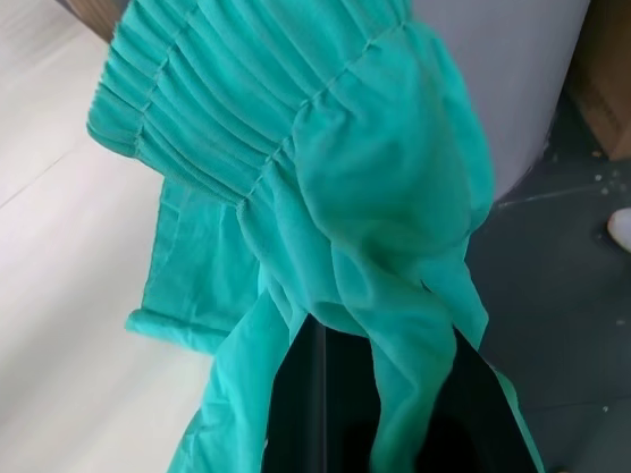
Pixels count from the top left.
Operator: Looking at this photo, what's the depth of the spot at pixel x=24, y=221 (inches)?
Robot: 14.9 in.
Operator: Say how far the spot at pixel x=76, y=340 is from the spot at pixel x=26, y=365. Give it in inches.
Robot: 1.5 in.
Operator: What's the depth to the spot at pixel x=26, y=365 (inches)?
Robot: 11.9 in.
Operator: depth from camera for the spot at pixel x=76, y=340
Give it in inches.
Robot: 11.9 in.
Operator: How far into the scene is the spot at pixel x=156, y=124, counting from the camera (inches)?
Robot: 3.5 in.
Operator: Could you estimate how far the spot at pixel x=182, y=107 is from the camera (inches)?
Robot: 3.3 in.
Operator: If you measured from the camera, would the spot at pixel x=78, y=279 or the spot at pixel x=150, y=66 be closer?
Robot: The spot at pixel x=150, y=66.
